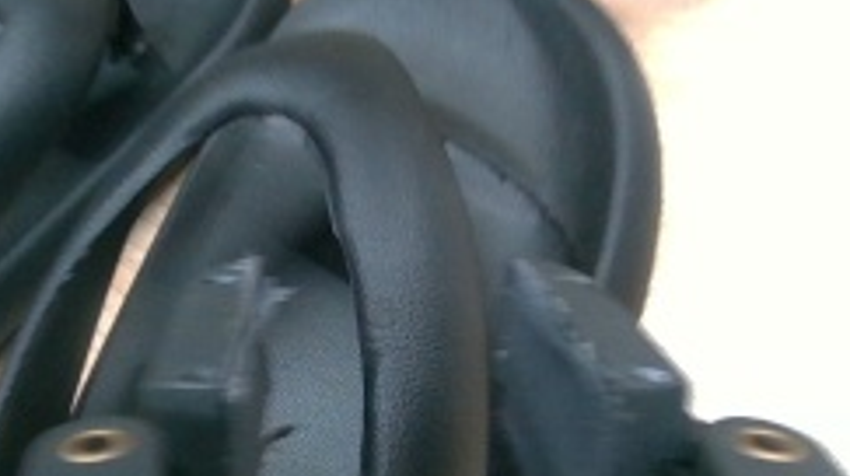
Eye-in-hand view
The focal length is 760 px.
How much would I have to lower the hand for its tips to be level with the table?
I'd estimate 64 millimeters.
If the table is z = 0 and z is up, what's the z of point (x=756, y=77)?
Its height is 0 millimeters.
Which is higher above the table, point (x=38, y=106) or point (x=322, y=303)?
Point (x=38, y=106) is higher.
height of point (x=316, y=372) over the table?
Its height is 16 millimeters.
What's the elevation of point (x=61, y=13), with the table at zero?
Its height is 54 millimeters.
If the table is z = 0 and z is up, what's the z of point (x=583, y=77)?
It's 22 millimeters up.
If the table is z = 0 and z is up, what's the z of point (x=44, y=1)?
Its height is 56 millimeters.
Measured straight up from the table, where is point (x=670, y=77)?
Its height is 0 millimeters.
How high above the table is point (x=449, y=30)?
It's 21 millimeters up.
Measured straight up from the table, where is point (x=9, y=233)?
It's 28 millimeters up.
